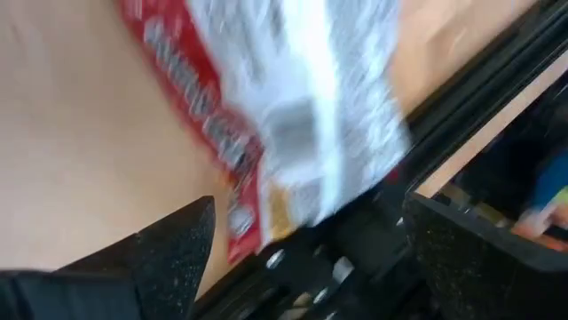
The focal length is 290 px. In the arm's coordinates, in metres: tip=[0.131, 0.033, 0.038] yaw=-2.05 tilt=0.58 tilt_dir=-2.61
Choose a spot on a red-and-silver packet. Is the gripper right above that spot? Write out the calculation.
Red-and-silver packet: at (293, 107)
Spot straight below the gripper: (280, 171)
Error right in the picture ≈ 0.007 m
Error up in the picture ≈ 0.027 m
Picture right, in the arm's axes = (cos(yaw), sin(yaw)) = (cos(-2.05), sin(-2.05)) = (-0.461, -0.887)
Picture up, in the arm's axes = (-sin(yaw), cos(yaw)) = (0.887, -0.461)
Move = error right × picture right + error up × picture up = 0.007 × (-0.461, -0.887) + 0.027 × (0.887, -0.461) = (0.021, -0.019) m
Goal = tip + move = (0.131, 0.033) + (0.021, -0.019) = (0.152, 0.014) m
Distance to move = √(0.021² + (-0.019)²) = 0.028 m
Lined up (within 0.02 m)? 0.028 ≥ 0.02, so no
